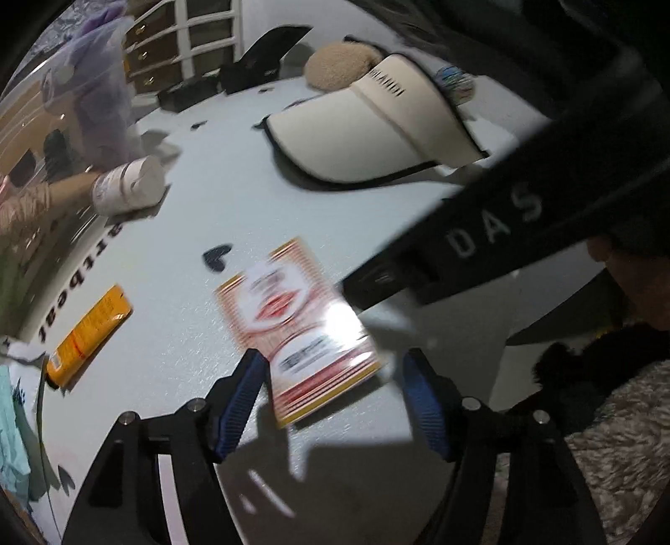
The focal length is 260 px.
What's the spatial distance between point [421, 500] and the white table at pixel [218, 176], in centimeters? -> about 31.3cm
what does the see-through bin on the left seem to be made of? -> clear plastic
Give me the range from the camera to point [272, 230]. I need it in centimeters. -> about 19.1cm
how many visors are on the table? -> there's one visor.
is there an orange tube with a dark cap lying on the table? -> yes, on the left side
